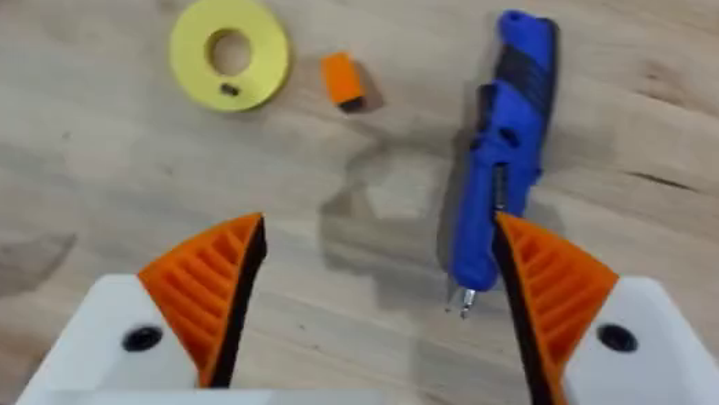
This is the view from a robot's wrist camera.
Range to the screwdriver at <504, 146>?
Answer: That's 357 mm.
How far into the scene is pixel <55, 296>, counting from the camera?
Answer: 424 mm, roughly.
How far off is pixel <234, 72> from the screwdriver at <504, 146>?
Answer: About 214 mm apart.
Let me know the depth of pixel <682, 229>.
Answer: It's 399 mm away.
Am I right that pixel <24, 331> is closer to the camera than pixel <482, 109>, or not?
Answer: no
What is the direct line distance between pixel <24, 331> and pixel <55, 296>?
Answer: Roughly 42 mm in a straight line.
What's the camera depth reading for pixel <234, 72>?
Answer: Its depth is about 394 mm.
